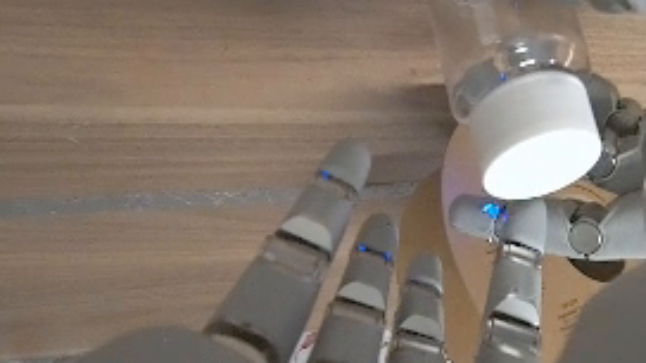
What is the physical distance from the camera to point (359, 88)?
0.339 metres

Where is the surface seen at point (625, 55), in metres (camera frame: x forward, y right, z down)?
(0.317, 0.192, -0.077)

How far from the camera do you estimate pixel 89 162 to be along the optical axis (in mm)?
386

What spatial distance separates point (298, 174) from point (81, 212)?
14.8cm

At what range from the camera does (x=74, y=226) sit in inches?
17.32

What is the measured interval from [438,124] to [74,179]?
0.233 metres

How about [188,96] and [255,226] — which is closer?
[188,96]

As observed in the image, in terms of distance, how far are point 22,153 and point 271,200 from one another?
14.2 cm

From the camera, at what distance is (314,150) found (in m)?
0.383

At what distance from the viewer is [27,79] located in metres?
0.336

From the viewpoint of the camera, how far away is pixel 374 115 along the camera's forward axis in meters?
0.357

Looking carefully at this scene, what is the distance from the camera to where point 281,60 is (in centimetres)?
32.5

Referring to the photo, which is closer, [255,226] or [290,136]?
[290,136]

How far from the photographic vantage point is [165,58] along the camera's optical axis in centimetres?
32.5

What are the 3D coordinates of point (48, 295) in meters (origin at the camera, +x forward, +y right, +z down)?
(0.515, -0.218, 0.094)

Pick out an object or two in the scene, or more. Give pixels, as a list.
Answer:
- white cap (523,129)
